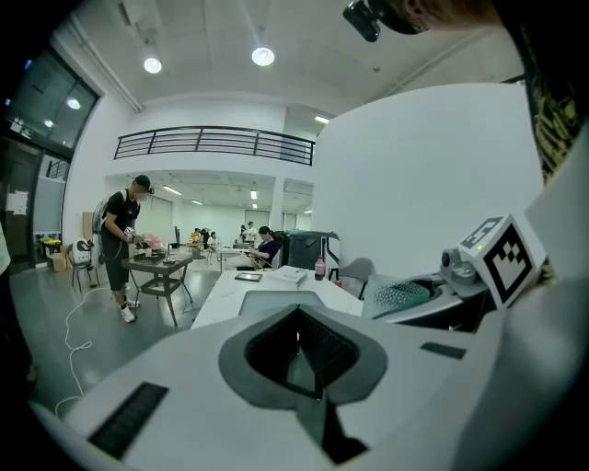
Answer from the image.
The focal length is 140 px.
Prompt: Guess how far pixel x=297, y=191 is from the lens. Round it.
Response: About 430 cm.

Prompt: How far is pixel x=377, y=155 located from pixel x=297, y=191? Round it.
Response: About 303 cm.

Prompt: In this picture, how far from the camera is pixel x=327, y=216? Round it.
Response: About 261 cm.

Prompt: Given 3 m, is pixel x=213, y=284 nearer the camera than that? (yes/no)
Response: Yes.

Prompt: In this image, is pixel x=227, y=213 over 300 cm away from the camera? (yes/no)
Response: Yes.

